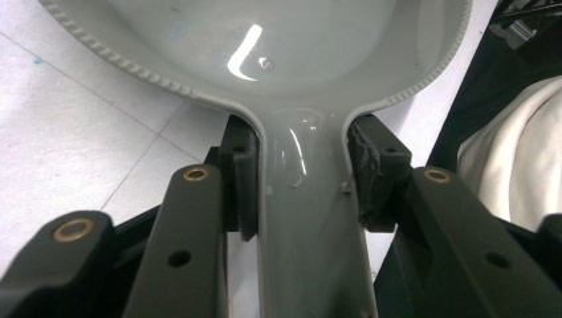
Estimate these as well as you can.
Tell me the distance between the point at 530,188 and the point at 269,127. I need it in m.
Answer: 0.223
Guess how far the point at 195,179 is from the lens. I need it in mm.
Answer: 71
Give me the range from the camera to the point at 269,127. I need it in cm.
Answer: 9.2
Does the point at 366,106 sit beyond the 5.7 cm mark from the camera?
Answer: Yes.
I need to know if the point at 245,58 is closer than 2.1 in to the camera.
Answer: No.
